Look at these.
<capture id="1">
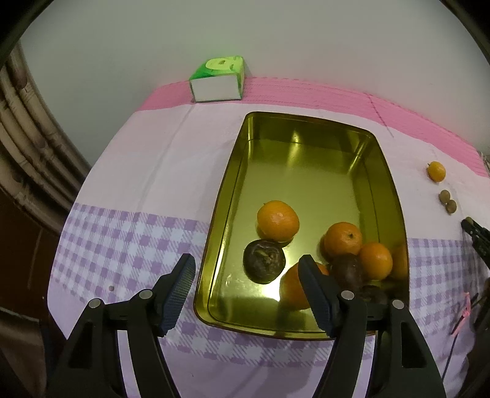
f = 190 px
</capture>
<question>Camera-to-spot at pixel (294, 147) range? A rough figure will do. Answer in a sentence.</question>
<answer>From where the picture was taken, the spot at pixel (294, 147) is about 25 cm away.</answer>
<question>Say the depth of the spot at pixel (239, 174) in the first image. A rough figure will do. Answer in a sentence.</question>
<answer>From the lens, the spot at pixel (239, 174) in the first image is about 22 cm away.</answer>
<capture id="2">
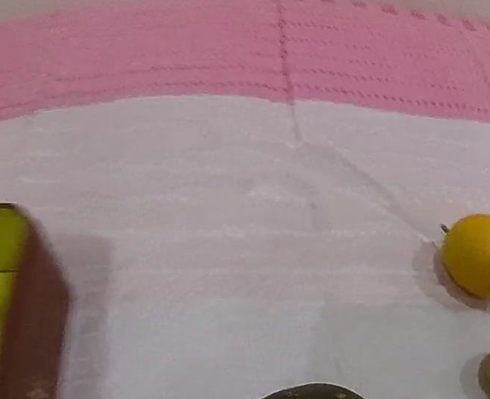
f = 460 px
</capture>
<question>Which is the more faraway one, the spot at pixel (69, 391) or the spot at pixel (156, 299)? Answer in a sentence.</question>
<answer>Between the spot at pixel (69, 391) and the spot at pixel (156, 299), the more distant from the lens is the spot at pixel (156, 299).</answer>
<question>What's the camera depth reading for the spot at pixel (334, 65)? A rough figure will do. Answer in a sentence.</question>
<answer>In camera coordinates, the spot at pixel (334, 65) has a depth of 29 cm.</answer>
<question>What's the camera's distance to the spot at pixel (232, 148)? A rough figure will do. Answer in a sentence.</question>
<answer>The spot at pixel (232, 148) appears at a camera distance of 24 cm.</answer>
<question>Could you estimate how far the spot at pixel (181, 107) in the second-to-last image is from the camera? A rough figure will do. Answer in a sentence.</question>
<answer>The camera's distance to the spot at pixel (181, 107) in the second-to-last image comes out to 33 cm.</answer>
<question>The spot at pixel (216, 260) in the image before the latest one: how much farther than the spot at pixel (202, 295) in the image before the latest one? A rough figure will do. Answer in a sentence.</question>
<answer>How much farther the spot at pixel (216, 260) in the image before the latest one is than the spot at pixel (202, 295) in the image before the latest one from the camera: 4 cm.</answer>
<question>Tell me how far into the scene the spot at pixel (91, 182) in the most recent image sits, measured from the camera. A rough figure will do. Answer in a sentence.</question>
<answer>In camera coordinates, the spot at pixel (91, 182) in the most recent image has a depth of 22 cm.</answer>
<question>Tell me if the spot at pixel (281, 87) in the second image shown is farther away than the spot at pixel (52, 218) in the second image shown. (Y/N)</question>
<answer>Y</answer>
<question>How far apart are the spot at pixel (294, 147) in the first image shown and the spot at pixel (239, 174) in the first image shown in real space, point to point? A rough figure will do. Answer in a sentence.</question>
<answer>Going straight from the spot at pixel (294, 147) in the first image shown to the spot at pixel (239, 174) in the first image shown covers 9 cm.</answer>
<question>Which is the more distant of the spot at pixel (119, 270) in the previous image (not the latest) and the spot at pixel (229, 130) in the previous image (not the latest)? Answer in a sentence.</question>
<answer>Comparing how far the spot at pixel (119, 270) in the previous image (not the latest) and the spot at pixel (229, 130) in the previous image (not the latest) are from the camera, the farther is the spot at pixel (229, 130) in the previous image (not the latest).</answer>
